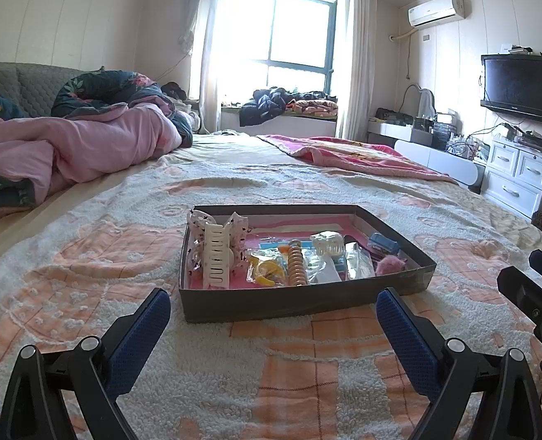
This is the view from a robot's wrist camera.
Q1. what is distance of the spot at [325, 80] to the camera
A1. 10.6 ft

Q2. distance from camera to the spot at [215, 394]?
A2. 0.5 ft

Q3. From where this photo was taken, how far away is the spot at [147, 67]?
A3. 7.6 ft

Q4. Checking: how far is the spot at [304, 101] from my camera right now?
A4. 9.2 ft

